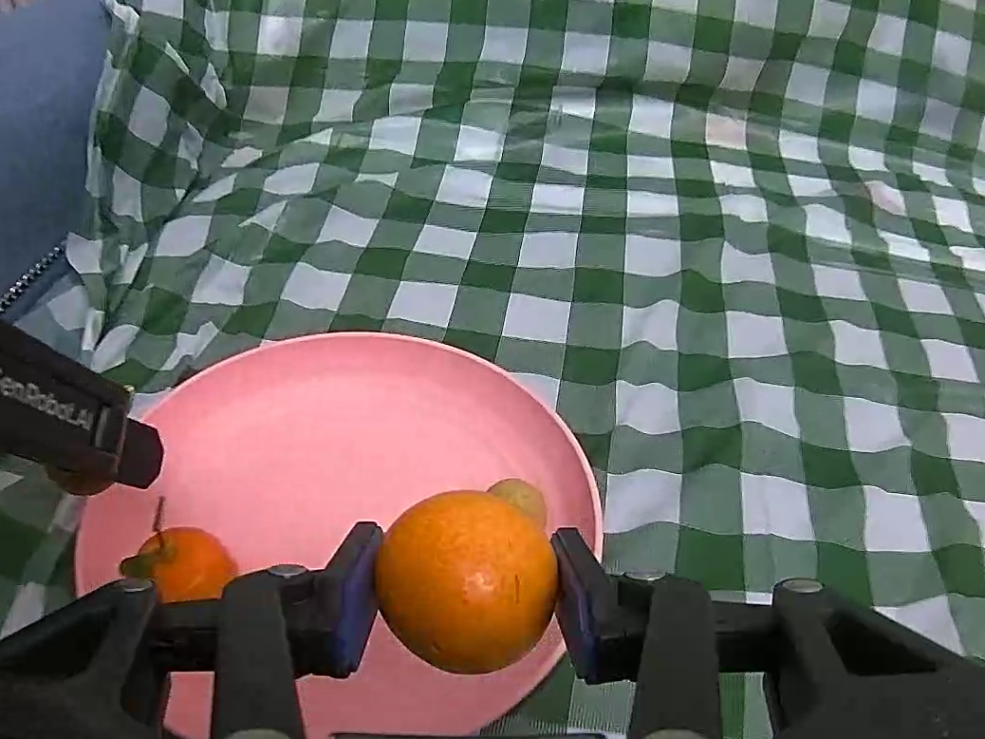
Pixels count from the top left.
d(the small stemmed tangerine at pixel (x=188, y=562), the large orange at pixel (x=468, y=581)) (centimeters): 14.9
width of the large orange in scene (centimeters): 3.3
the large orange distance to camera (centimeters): 11.8
